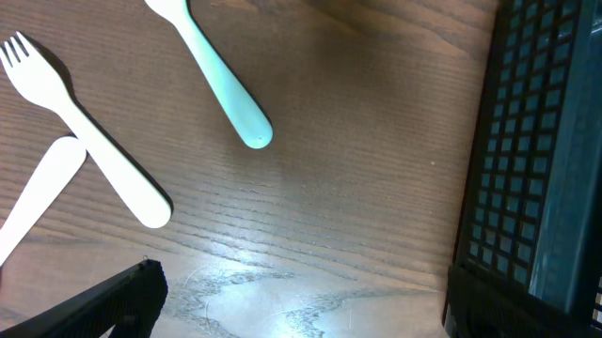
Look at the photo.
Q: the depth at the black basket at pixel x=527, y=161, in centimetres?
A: About 17.4 centimetres.
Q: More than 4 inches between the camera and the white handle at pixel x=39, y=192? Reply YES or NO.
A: YES
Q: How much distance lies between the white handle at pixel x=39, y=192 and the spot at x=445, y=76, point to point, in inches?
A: Somewhere around 11.9 inches.
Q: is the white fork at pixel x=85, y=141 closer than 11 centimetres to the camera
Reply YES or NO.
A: NO
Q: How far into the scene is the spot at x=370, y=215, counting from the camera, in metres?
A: Roughly 0.230 metres from the viewpoint.
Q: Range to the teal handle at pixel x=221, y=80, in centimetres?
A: It's roughly 21.3 centimetres from the lens.
